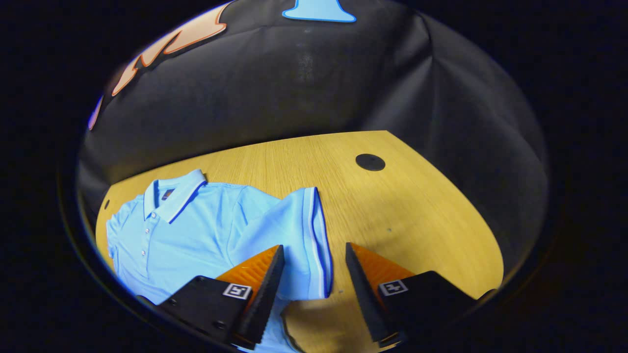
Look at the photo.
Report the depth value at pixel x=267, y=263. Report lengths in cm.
Roughly 10.1 cm.
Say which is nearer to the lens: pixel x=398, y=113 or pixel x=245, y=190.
Pixel x=245, y=190.
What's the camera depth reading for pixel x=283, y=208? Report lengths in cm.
Roughly 17.4 cm.
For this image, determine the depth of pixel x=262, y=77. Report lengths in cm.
Roughly 22.5 cm.
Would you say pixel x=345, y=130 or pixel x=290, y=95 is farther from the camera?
Pixel x=345, y=130.
